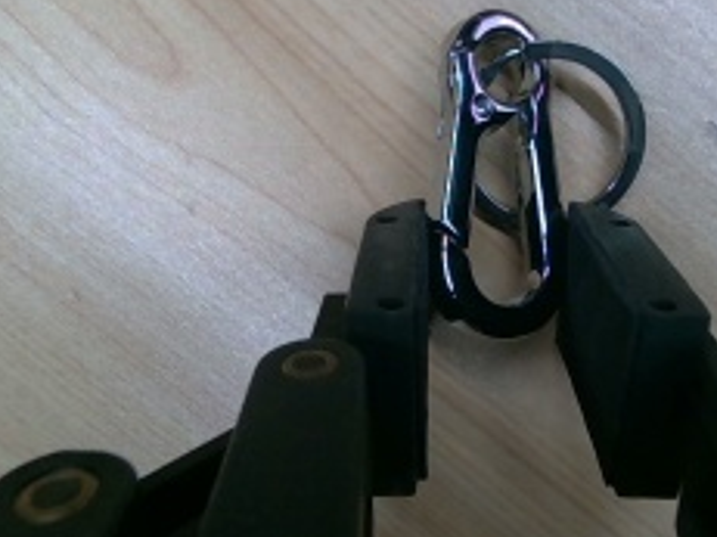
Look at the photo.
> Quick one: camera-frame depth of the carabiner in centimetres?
about 9.4 cm
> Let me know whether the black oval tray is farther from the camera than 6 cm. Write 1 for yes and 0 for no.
black oval tray not visible
